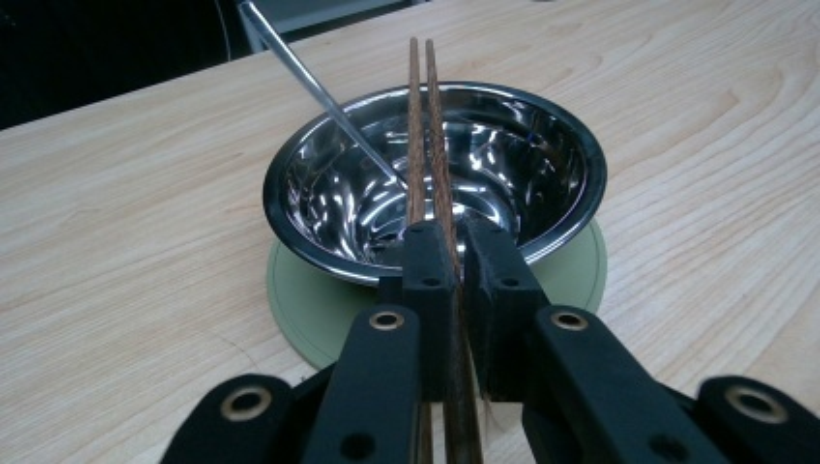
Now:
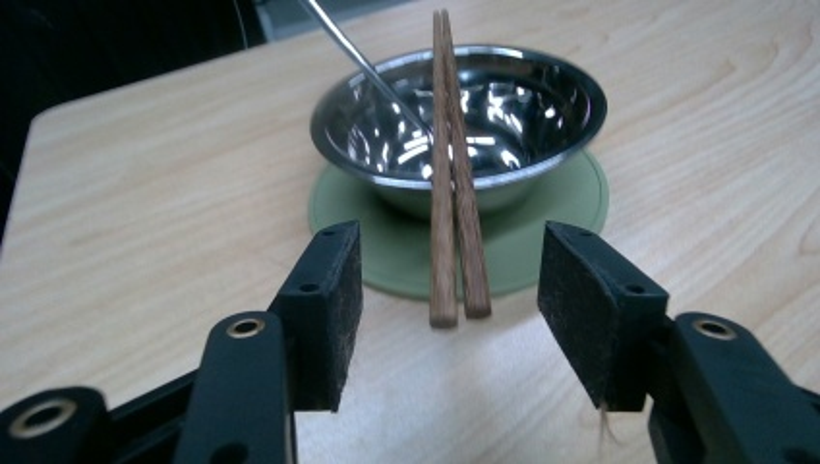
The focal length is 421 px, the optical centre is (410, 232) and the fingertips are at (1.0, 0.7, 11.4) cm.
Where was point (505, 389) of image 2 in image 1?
out of view
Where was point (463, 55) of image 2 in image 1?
[446, 91]
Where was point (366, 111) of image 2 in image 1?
[330, 162]
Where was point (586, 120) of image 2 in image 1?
[584, 185]
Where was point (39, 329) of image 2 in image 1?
out of view
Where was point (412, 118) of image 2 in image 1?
[384, 168]
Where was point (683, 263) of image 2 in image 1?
[693, 353]
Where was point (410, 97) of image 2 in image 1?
[383, 142]
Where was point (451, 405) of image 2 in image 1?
out of view
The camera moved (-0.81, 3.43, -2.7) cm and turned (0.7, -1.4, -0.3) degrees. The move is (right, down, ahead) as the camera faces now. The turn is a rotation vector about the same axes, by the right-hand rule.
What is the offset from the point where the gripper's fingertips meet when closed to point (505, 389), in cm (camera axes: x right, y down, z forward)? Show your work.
Same point in image 1: out of view, so can't triangulate
Depth: about 15.0 cm
Right of the camera = (x - centre x) * depth / focal length = (505 - 410) * 15.0 / 421 = 3.4 cm
Down from the camera = (y - centre y) * depth / focal length = (389 - 232) * 15.0 / 421 = 5.6 cm
From the fingertips = (right, down, depth) - fingertips = (3.4, 5.6, 15.0) - (1.0, 0.7, 11.4) = (2.4, 4.9, 3.6) cm
If I closed now, would that point be between the fingertips? no
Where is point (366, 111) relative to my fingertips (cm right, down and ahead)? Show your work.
Same point in image 1: (330, 162)
Lens distortion: small
Without the rotation = (330, 162) rotated by (-0.7, 1.4, 0.3) degrees = (341, 167)
Parallax in y = 167 - 111 = 56 px
Pixels from centre = 167 - 232 = -65 px
Depth = (focal length * move down - pixels from centre * move ahead) / parallax = (421 * 3.43 - (-65) * (-2.7)) / 56 = (1444.03 - 175.5) / 56 = 1268.53 / 56 = 22.7 cm
Right of the camera = (x - centre x) * depth / focal length = (366 - 410) * 22.7 / 421 = -2.4 cm
Down from the camera = (y - centre y) * depth / focal length = (111 - 232) * 22.7 / 421 = -6.5 cm
From the fingertips = (right, down, depth) - fingertips = (-2.4, -6.5, 22.7) - (1.0, 0.7, 11.4) = (-3.4, -7.2, 11.3) cm
If I closed now, would that point be between the fingertips? no
